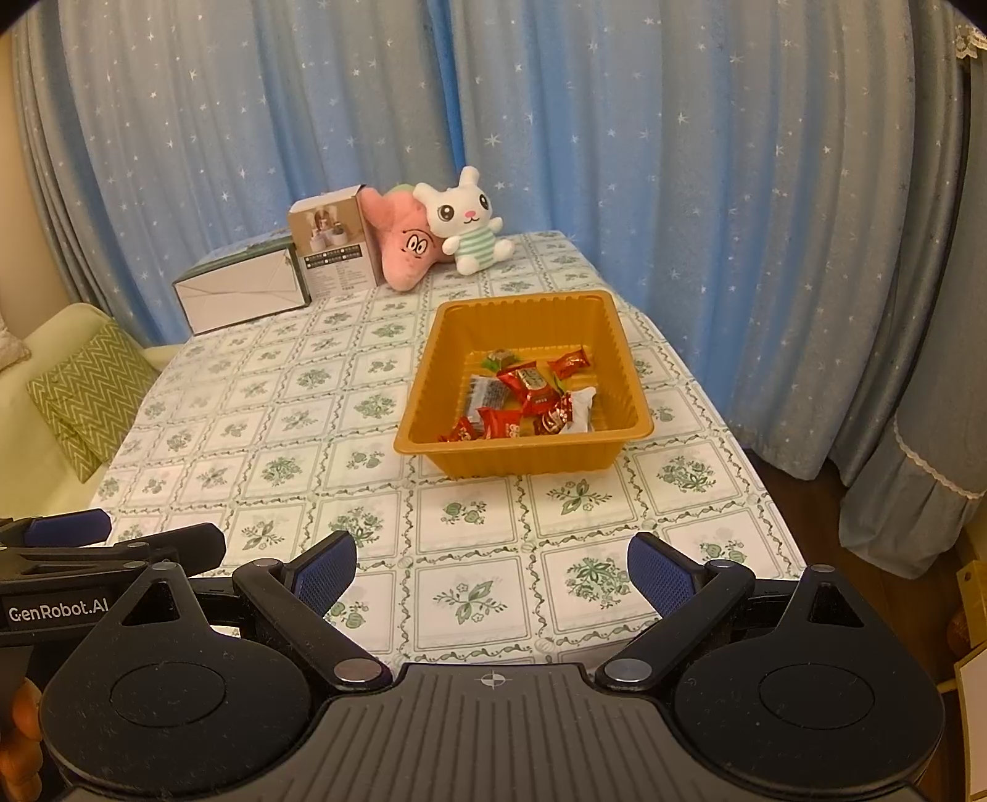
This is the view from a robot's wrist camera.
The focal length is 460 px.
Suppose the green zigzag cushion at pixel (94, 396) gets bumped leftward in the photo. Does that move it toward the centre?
no
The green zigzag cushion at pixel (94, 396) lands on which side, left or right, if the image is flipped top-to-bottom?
left
